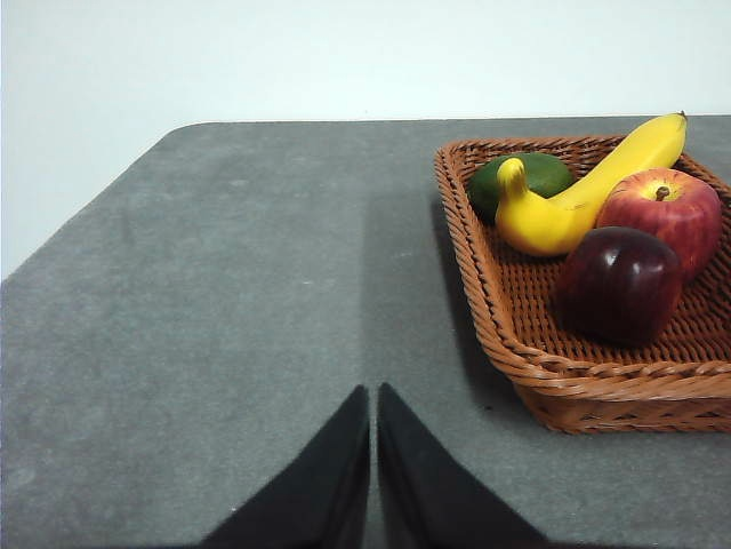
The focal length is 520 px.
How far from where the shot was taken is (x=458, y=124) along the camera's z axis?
69.5 cm

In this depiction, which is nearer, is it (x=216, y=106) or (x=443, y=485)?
(x=443, y=485)

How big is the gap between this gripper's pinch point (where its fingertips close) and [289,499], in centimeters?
4.9

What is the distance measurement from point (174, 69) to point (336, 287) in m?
0.466

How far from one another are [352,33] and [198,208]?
0.323m

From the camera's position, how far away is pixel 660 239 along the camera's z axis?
30.2 cm

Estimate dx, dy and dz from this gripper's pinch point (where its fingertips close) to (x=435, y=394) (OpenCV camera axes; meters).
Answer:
(0.033, 0.035, 0.160)

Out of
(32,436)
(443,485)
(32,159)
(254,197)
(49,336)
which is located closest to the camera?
(443,485)

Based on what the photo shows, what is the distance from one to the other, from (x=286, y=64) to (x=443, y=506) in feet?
2.232

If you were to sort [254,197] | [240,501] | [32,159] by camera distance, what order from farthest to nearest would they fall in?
1. [32,159]
2. [254,197]
3. [240,501]

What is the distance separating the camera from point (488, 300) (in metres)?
0.251

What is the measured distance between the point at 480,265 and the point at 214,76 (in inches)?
21.37

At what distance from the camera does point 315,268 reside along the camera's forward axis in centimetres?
39.4

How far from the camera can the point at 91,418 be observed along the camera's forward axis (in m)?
0.274

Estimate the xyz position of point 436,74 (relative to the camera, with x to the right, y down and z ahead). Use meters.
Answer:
(0.082, -0.262, 0.679)

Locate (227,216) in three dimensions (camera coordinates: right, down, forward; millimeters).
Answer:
(-132, -53, 470)

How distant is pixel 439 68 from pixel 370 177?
230mm

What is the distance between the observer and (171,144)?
65.1 cm

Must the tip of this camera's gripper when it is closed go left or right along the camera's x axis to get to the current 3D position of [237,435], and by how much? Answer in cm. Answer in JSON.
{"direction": "left", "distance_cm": 7.0}

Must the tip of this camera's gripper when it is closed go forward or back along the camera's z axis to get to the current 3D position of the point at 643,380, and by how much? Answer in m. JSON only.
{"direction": "forward", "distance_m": 0.082}

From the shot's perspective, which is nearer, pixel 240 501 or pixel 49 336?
pixel 240 501

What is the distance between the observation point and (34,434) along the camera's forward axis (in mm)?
265

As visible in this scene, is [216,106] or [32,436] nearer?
[32,436]

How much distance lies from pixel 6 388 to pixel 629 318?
343 millimetres

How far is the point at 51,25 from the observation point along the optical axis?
63.9 centimetres

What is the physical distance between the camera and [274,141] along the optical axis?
0.651 metres

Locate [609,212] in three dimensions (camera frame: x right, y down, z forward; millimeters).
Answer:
(148, -40, 327)
